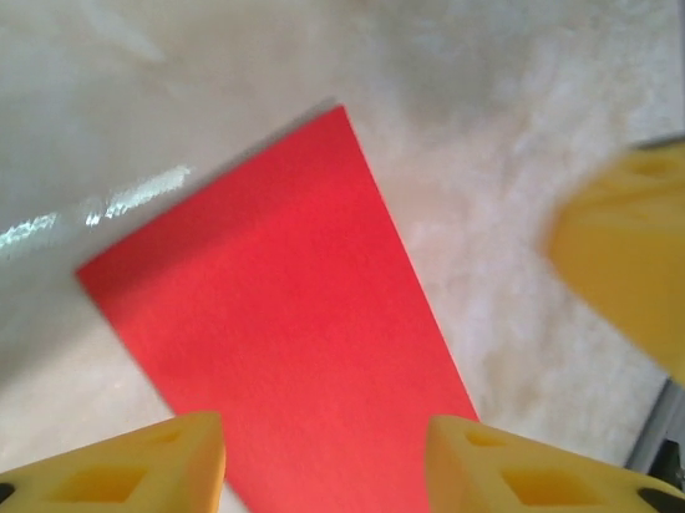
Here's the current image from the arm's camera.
Judging by depth only, is point column 259, row 457 nearer to the viewer than point column 80, row 123? Reply YES or NO.
NO

what depth is point column 568, row 54 at
Use mm.
Roughly 274mm

In three-dimensional space, how far apart are point column 221, row 127 and the paper at column 280, row 330? Use mm.
Roughly 61mm

Which lies at a shorter distance from the camera: point column 221, row 127 or point column 615, row 209?
Point column 615, row 209

What is the distance between the camera and the paper at column 280, row 330? Use mm.
Roughly 148mm

